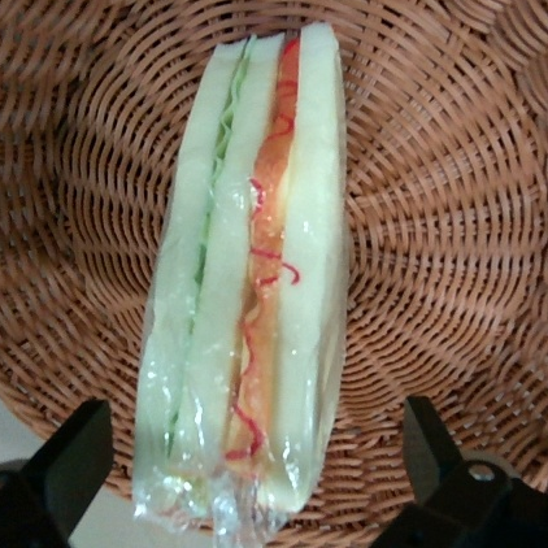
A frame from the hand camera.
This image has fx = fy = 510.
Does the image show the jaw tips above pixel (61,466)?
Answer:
Yep
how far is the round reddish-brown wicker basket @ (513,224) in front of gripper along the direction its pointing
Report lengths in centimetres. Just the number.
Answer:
4.7
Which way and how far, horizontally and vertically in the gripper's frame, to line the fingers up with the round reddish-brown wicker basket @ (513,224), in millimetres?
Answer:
89 right / 53 up
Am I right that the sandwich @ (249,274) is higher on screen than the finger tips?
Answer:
Yep
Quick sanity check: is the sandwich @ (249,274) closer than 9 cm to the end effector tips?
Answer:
Yep
